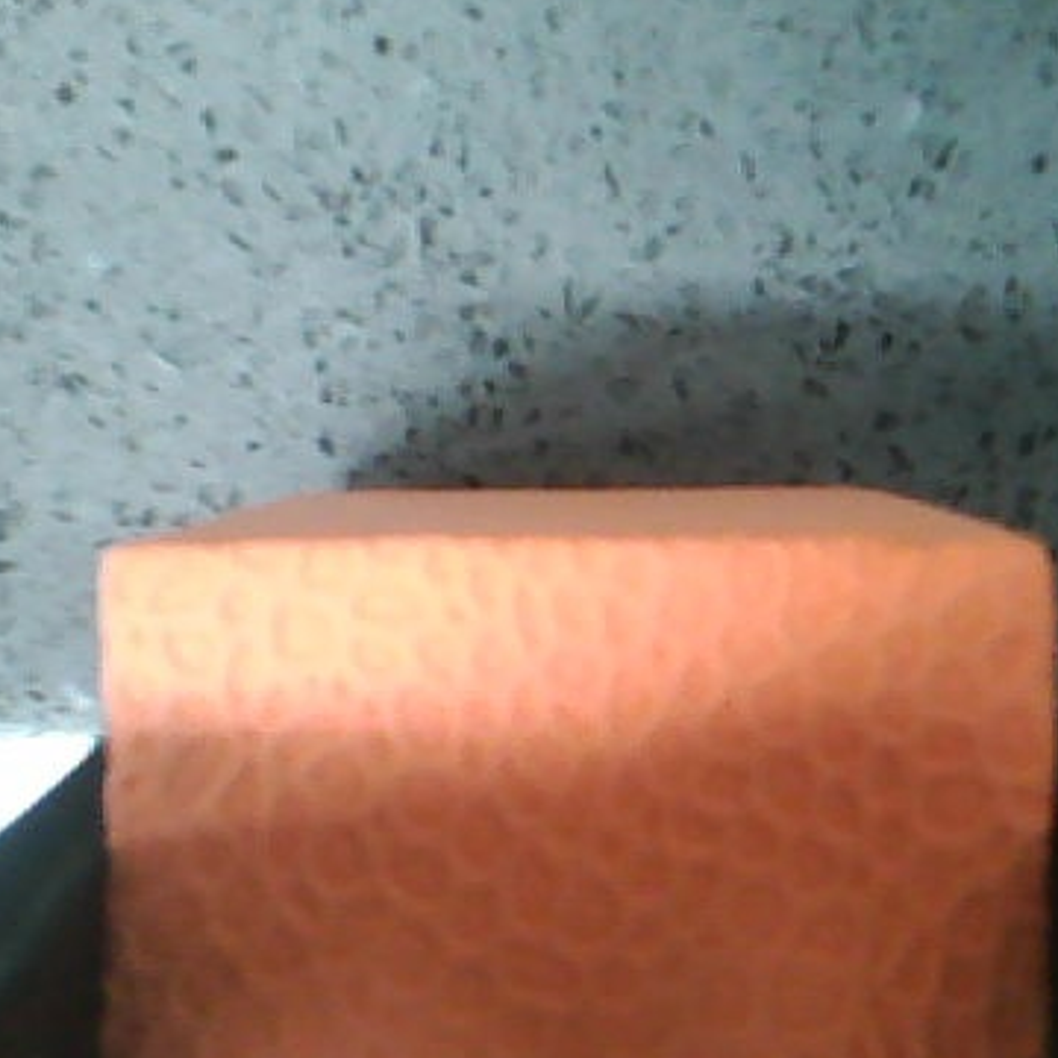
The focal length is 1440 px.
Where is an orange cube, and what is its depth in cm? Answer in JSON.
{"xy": [574, 792], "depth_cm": 9.1}
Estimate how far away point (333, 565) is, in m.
0.094
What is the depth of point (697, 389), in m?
0.156
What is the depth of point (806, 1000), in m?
0.091
